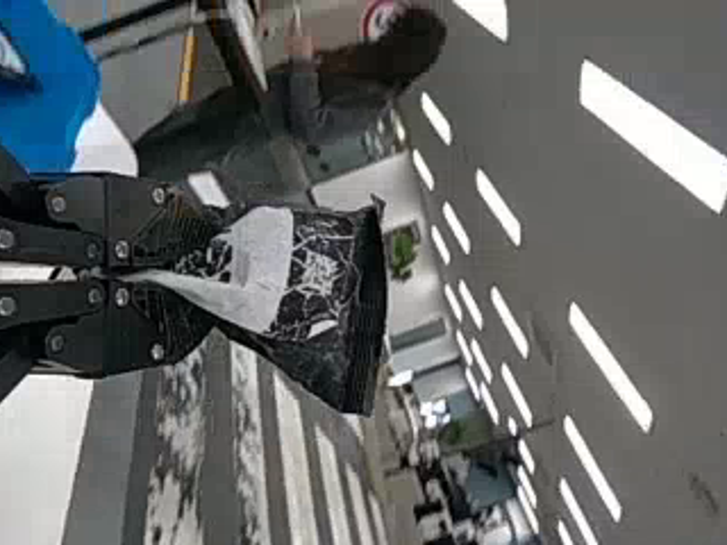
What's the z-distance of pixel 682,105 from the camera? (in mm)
2289 mm
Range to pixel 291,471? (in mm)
3432 mm
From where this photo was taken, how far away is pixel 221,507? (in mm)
2298 mm
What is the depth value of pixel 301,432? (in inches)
157.4 in
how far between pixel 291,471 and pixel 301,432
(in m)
0.573 m
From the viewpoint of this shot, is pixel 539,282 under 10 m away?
yes
